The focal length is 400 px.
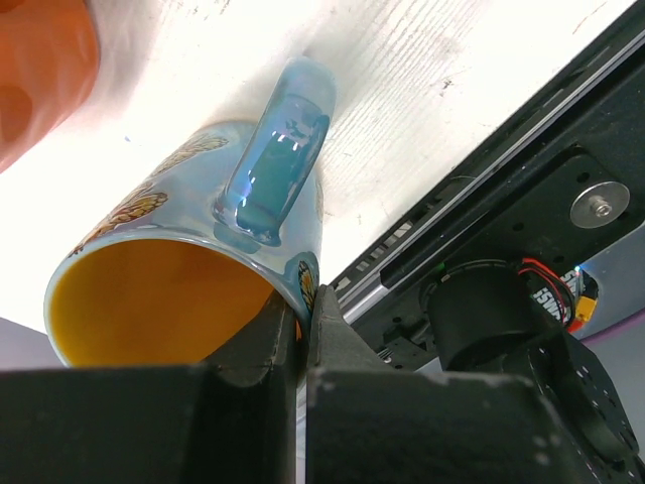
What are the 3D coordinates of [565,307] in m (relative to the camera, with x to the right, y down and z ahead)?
(0.159, 0.039, 0.253)

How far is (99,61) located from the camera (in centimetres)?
17.7

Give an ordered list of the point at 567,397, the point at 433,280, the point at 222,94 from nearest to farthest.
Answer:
1. the point at 567,397
2. the point at 222,94
3. the point at 433,280

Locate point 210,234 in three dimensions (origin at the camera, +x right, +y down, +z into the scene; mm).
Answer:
(-29, -3, 104)

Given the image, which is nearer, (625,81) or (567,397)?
(567,397)

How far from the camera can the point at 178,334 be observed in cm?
15.5

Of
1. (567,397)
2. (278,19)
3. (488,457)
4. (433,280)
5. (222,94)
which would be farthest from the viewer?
(433,280)

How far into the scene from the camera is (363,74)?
18.4 cm

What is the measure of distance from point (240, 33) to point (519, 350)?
0.181 m

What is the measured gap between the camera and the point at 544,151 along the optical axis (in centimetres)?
20.4

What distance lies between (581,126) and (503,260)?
0.267 feet

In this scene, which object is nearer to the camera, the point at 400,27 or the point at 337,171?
the point at 400,27

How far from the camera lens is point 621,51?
17.7 cm

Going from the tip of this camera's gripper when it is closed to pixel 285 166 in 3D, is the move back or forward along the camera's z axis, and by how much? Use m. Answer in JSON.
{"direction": "back", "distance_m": 0.037}

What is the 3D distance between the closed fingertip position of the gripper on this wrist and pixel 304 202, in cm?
3.4

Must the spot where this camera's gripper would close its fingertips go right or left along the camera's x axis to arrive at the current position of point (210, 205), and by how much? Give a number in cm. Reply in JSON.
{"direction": "left", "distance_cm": 2.7}

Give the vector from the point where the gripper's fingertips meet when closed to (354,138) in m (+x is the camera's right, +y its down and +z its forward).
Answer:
(0.022, -0.072, 0.054)

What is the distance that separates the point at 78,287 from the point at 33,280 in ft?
0.637

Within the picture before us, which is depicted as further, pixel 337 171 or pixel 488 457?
pixel 337 171

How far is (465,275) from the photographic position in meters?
0.230

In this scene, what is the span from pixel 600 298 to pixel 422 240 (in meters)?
0.139

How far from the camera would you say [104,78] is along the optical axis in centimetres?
18.6

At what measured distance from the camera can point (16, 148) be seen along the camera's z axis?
13.5cm

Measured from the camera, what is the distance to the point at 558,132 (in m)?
0.198

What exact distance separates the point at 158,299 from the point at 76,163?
0.113 meters

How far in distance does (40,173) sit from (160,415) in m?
0.243

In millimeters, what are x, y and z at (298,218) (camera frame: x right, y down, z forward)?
(-8, -10, 139)
